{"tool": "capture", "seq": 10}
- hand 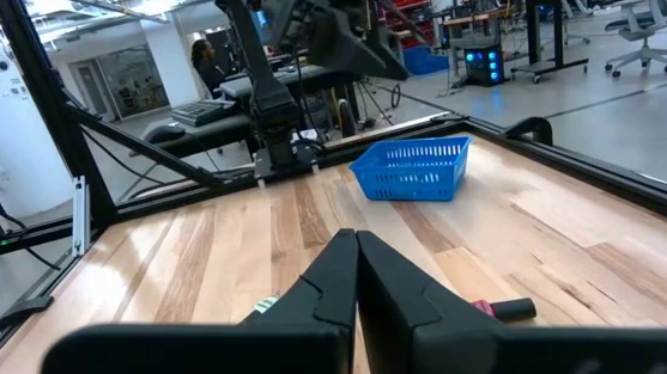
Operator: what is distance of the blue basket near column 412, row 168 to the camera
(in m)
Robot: The depth is 0.52 m.
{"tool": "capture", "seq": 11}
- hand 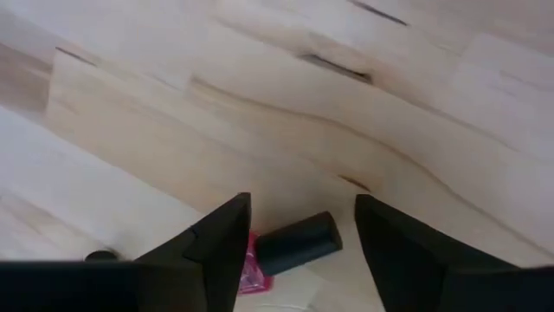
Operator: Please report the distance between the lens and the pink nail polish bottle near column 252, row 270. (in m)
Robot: Maybe 0.11 m.
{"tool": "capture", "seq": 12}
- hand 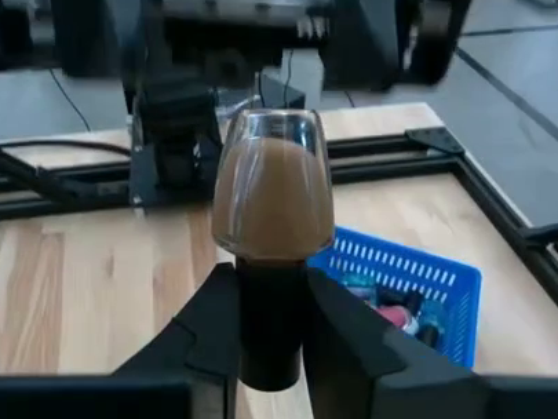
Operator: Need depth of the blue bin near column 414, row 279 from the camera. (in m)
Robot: Looks like 0.45 m.
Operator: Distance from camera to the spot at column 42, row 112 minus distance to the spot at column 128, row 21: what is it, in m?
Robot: 2.02 m more distance.
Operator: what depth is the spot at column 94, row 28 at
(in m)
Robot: Looks like 0.14 m.
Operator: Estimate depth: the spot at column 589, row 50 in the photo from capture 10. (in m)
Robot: 4.99 m from the camera.
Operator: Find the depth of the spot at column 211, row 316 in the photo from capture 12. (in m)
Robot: Looks like 0.08 m.
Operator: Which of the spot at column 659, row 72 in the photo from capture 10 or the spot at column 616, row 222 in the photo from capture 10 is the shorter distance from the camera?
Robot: The spot at column 616, row 222 in the photo from capture 10 is closer.
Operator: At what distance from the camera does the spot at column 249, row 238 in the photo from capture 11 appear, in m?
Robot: I'd say 0.12 m.
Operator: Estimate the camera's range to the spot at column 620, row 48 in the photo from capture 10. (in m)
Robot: Approximately 4.71 m.
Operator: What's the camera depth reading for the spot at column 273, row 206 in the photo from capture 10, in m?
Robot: 0.64 m, roughly.
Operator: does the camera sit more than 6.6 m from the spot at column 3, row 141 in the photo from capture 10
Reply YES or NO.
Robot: NO
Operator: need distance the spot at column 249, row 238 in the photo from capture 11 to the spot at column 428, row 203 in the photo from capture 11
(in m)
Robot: Straight line: 0.07 m.
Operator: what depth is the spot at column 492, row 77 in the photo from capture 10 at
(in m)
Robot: 4.72 m, roughly.
